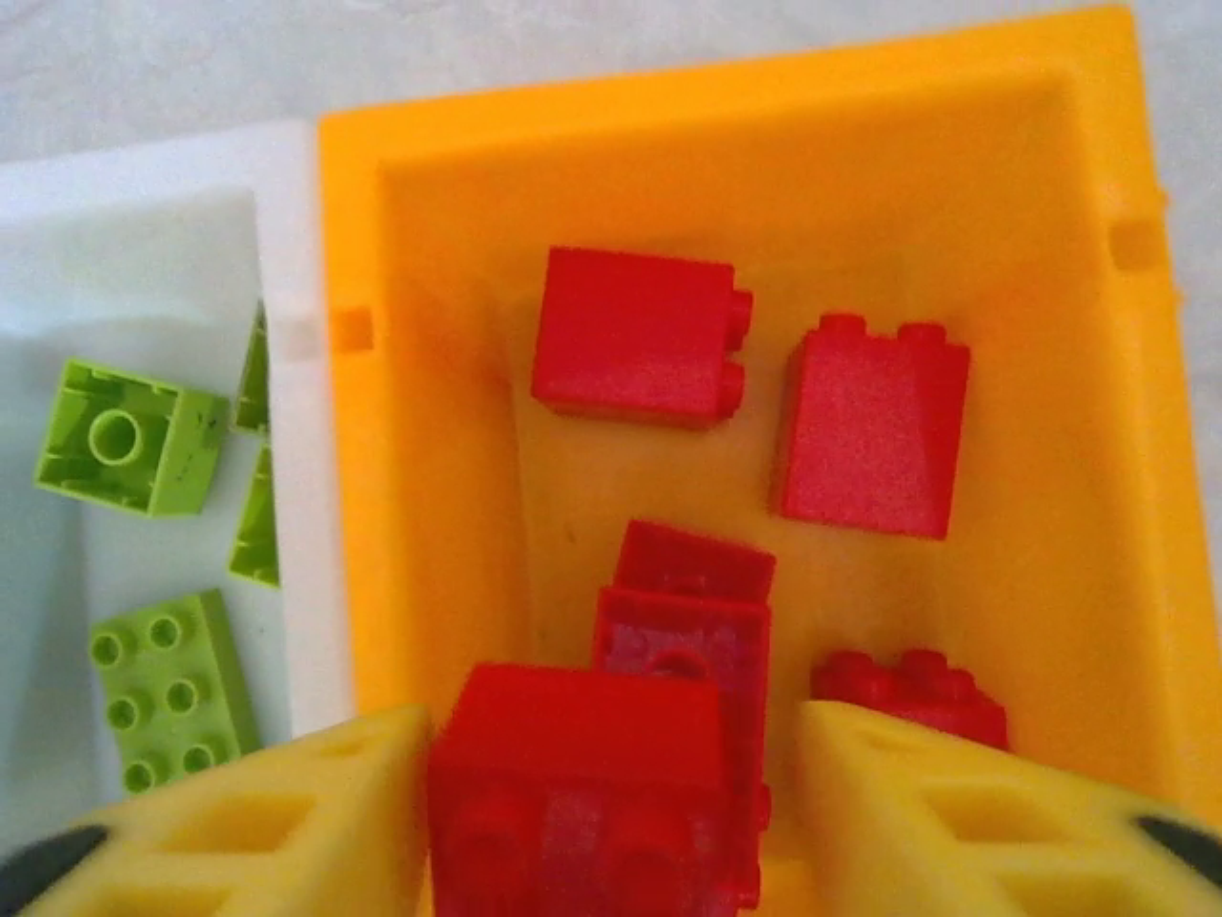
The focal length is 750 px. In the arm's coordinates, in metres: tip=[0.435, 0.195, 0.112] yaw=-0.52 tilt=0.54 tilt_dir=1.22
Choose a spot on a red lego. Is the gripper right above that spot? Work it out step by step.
Red lego: pixel (867, 457)
Going straight down, the gripper lands at: (614, 744)
Offset right in the picture: about 0.045 m
Offset up in the picture: about 0.038 m
Picture right, in the arm's axes = (cos(yaw), sin(yaw)) = (cos(-0.52), sin(-0.52)) = (0.868, -0.497)
Picture up, in the arm's axes = (-sin(yaw), cos(yaw)) = (0.497, 0.868)
Move = offset right * picture right + offset up * picture up = 0.045 * (0.868, -0.497) + 0.038 * (0.497, 0.868) = (0.058, 0.011) m
Goal = tip + move = (0.435, 0.195) + (0.058, 0.011) = (0.493, 0.206) m
Distance to move = sqrt(0.058^2 + 0.011^2) = 0.059 m
Lined up (within 0.02 m)? 0.059 >= 0.02, so no
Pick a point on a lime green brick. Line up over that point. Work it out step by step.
Lime green brick: pixel (180, 717)
Going straight down, the gripper lands at: (614, 744)
Offset right in the picture: about -0.114 m
Offset up in the picture: about -0.020 m (measured in the arm's xy plane; from this camera angle, the point appears above the landing spot)
Picture right, in the arm's axes = (cos(yaw), sin(yaw)) = (cos(-0.52), sin(-0.52)) = (0.868, -0.497)
Picture up, in the arm's axes = (-sin(yaw), cos(yaw)) = (0.497, 0.868)
Move = offset right * picture right + offset up * picture up = -0.114 * (0.868, -0.497) + (-0.020) * (0.497, 0.868) = (-0.109, 0.039) m
Goal = tip + move = (0.435, 0.195) + (-0.109, 0.039) = (0.326, 0.234) m
Distance to move = sqrt((-0.109)^2 + 0.039^2) = 0.116 m
Lined up to begin with (within 0.02 m)? 0.116 >= 0.02, so no
